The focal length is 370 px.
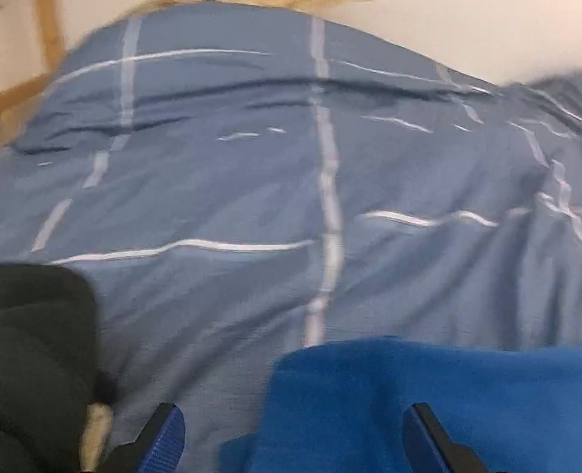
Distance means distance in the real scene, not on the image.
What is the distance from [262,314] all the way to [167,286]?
0.264 feet

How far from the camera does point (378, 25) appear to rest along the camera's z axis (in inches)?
35.65

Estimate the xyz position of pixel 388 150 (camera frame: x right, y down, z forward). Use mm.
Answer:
(115, -107, 435)

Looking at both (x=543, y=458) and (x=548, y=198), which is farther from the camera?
(x=548, y=198)

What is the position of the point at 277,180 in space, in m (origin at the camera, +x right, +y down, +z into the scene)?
(-0.014, -0.058, 0.382)

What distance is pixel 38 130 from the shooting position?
0.596 meters

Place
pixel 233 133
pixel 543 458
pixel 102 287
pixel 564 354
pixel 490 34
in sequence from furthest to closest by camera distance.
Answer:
pixel 490 34 → pixel 233 133 → pixel 102 287 → pixel 564 354 → pixel 543 458

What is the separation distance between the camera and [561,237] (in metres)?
0.318

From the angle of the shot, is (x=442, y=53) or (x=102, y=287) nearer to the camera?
(x=102, y=287)

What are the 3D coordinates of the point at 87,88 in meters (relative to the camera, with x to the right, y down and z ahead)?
(-0.360, -0.287, 0.570)

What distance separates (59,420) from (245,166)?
0.348 m

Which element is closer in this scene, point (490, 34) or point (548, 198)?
point (548, 198)

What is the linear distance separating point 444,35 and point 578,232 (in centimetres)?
80.9

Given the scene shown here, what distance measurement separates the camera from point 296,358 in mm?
168

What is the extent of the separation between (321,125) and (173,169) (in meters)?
0.212

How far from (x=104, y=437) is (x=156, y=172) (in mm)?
334

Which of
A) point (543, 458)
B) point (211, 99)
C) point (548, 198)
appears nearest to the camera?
point (543, 458)

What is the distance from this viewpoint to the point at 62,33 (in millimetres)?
930

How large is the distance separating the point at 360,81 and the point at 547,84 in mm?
646

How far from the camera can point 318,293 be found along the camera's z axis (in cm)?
27.0

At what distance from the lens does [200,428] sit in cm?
18.2

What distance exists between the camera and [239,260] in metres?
0.295

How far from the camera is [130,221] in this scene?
1.152 feet
